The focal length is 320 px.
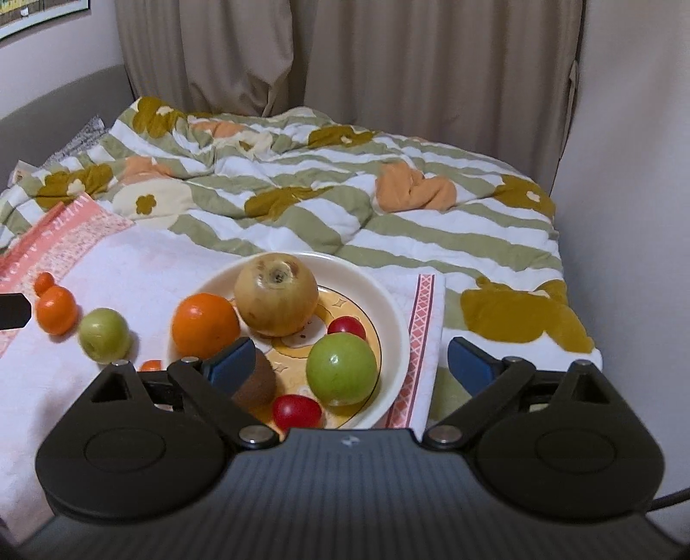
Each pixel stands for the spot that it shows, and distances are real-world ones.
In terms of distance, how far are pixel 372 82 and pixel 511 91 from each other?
569mm

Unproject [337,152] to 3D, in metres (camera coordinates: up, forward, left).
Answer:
(0.366, 1.006, 0.035)

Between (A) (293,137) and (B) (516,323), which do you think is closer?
(B) (516,323)

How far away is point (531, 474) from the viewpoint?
1.58 inches

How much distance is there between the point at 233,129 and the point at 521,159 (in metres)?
1.162

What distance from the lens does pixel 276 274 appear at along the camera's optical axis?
25.4 centimetres

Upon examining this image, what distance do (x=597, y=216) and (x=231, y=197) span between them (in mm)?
1005

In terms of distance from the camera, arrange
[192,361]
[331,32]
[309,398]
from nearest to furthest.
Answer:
[192,361], [309,398], [331,32]

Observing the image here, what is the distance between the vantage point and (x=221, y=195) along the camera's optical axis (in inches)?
30.71

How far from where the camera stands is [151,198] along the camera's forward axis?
2.448 feet

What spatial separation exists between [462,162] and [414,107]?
367 millimetres

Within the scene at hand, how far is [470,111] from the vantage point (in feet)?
3.701

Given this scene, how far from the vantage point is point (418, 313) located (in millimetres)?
308

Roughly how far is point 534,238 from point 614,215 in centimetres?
26.0

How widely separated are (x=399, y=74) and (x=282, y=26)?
50.4 cm

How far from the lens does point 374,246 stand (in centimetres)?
69.2

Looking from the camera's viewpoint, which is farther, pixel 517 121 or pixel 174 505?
pixel 517 121

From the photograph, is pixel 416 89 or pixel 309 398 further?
pixel 416 89

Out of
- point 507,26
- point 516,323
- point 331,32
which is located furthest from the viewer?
point 331,32

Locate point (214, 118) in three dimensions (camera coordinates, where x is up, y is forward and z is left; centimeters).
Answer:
(63.9, 121.1, 58.5)

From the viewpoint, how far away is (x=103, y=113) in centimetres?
115.5

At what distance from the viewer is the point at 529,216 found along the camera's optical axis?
2.488 ft

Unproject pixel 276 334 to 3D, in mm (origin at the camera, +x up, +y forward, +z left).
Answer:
(-58, 259, 60)
